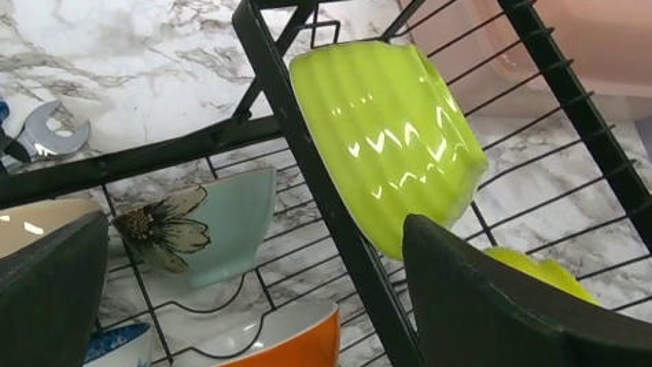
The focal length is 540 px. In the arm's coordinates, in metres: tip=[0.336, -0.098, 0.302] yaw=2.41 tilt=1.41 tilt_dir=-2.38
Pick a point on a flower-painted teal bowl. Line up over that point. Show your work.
Flower-painted teal bowl: at (213, 220)
Where the gripper would land: (133, 341)
Error right in the image ≈ 0.039 m
Error up in the image ≈ 0.075 m
Image right, in the arm's axes = (cos(yaw), sin(yaw)) = (cos(2.41), sin(2.41)) = (-0.744, 0.668)
Image up, in the arm's axes = (-sin(yaw), cos(yaw)) = (-0.668, -0.744)
Move = error right × image right + error up × image up = 0.039 × (-0.744, 0.668) + 0.075 × (-0.668, -0.744) = (-0.079, -0.030) m
New position = tip + move = (0.336, -0.098) + (-0.079, -0.030) = (0.257, -0.128) m
Length of the move = √((-0.079)² + (-0.030)²) = 0.085 m
Already lined up (within 0.02 m)? 0.085 ≥ 0.02, so no
